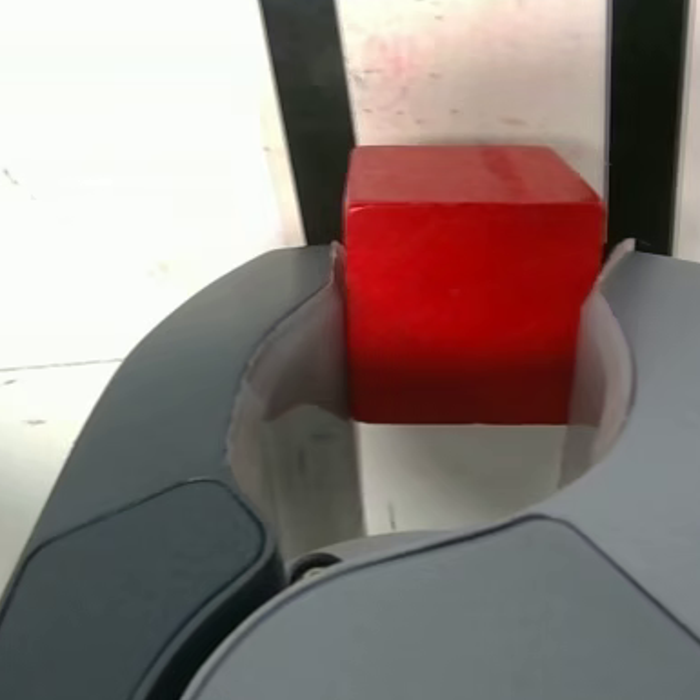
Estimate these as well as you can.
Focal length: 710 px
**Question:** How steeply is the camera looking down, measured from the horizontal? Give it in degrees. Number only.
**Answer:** 58

